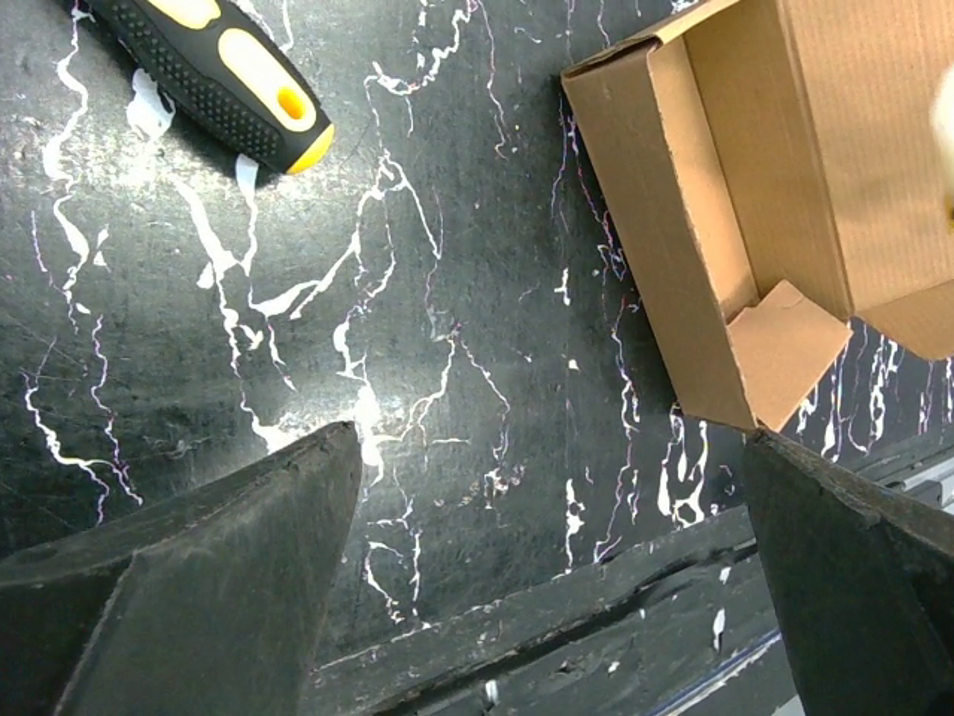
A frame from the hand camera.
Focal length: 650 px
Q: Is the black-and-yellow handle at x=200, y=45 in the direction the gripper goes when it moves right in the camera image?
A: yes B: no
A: B
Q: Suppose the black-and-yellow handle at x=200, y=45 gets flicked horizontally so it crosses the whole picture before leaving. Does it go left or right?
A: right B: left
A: A
